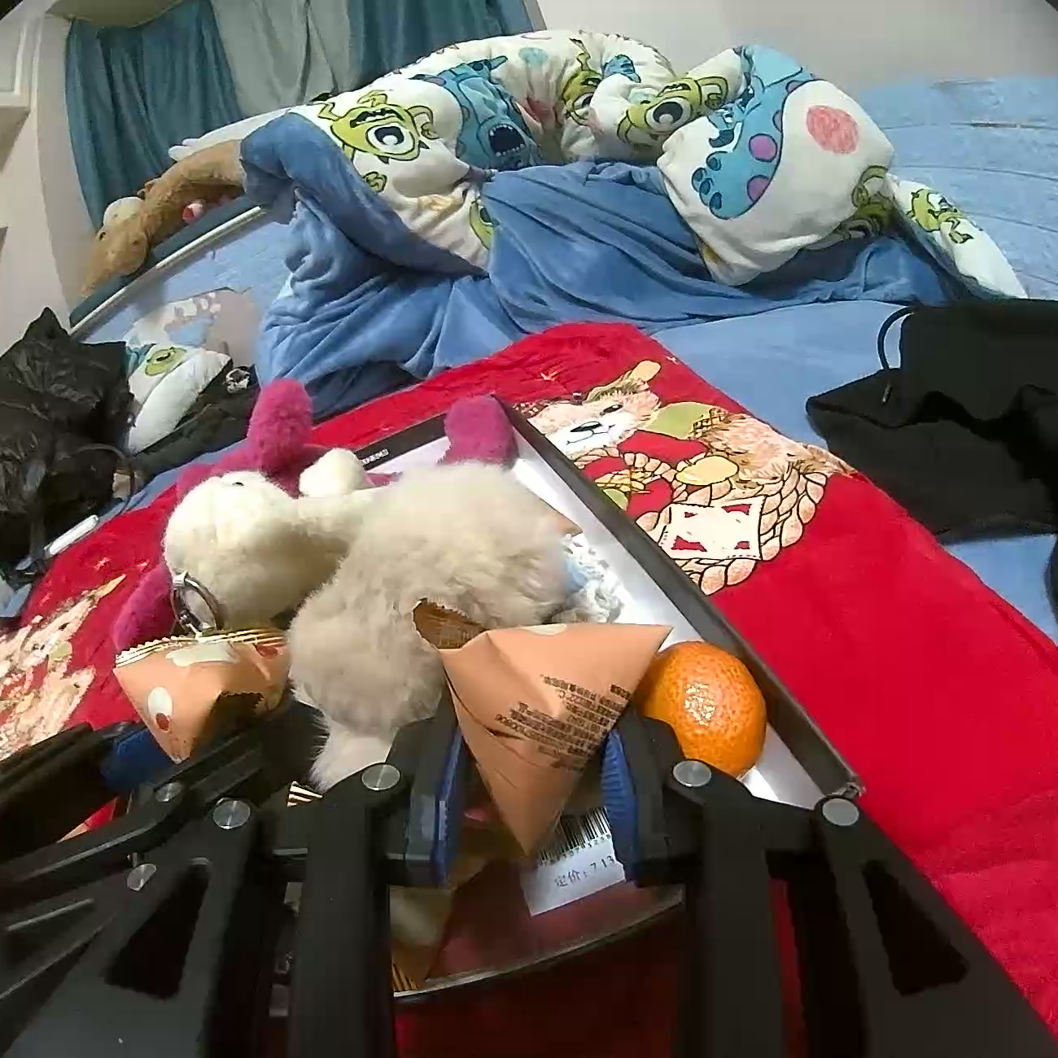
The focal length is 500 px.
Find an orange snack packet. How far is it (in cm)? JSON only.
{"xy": [540, 696], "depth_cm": 8.8}
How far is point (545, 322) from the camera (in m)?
0.606
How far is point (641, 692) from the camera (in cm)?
10.7
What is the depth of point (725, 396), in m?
0.318
